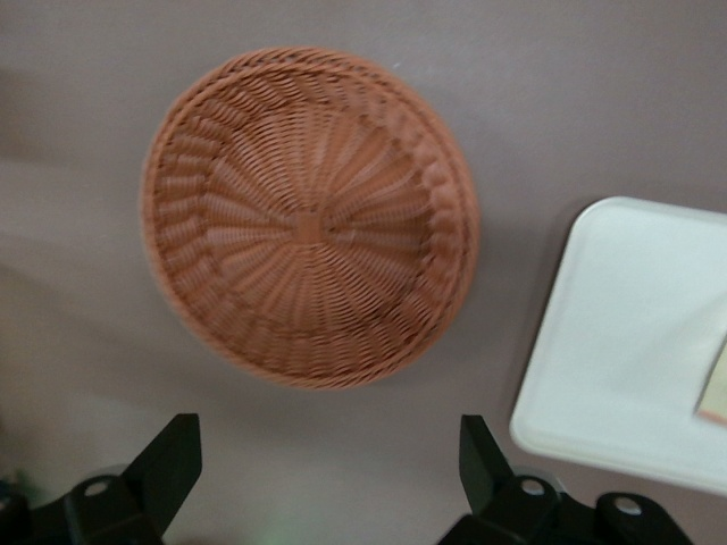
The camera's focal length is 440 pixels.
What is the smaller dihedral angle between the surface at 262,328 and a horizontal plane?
~48 deg.
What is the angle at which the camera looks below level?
~71 deg.
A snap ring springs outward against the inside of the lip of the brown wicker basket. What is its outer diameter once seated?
~27.2 cm.
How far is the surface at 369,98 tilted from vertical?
~25 deg.
